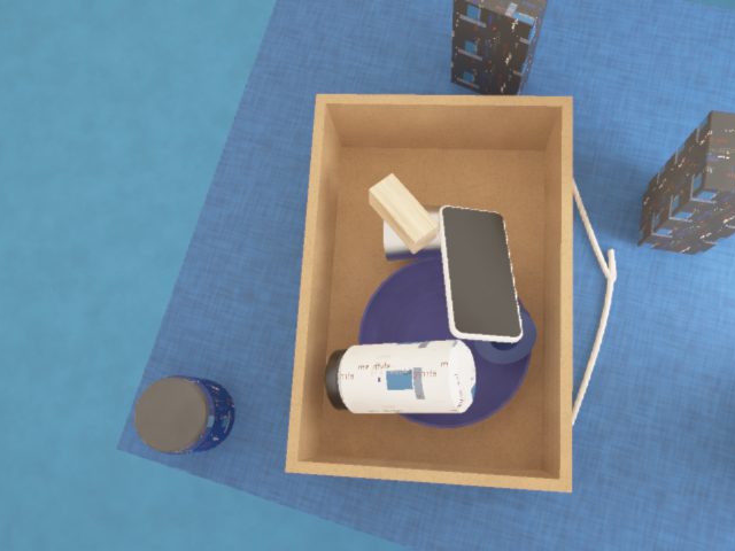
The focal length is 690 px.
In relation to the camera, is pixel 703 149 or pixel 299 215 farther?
pixel 299 215

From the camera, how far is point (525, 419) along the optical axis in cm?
73.8

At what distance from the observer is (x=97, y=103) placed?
160.2 centimetres

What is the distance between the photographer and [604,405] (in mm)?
735

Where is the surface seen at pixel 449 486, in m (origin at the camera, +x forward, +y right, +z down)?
(0.735, 0.088, 0.226)

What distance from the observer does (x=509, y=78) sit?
75.6 centimetres

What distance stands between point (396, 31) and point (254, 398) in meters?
0.478

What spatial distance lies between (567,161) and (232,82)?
1.089 metres

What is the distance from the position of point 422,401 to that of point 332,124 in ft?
1.054

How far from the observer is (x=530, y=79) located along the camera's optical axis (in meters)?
0.820

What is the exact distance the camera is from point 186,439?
677 mm

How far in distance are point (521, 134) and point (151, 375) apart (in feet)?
1.648

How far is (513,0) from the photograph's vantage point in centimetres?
65.2

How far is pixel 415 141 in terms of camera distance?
79.5 centimetres

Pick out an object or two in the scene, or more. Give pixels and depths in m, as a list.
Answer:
- phone (478,276): 0.664 m
- block (403,214): 0.681 m
- jar (401,378): 0.634 m

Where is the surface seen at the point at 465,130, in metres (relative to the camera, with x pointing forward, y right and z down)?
(0.754, 0.108, -0.160)

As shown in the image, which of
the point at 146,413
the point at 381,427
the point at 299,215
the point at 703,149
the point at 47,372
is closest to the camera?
the point at 703,149

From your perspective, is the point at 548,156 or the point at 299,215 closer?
the point at 548,156
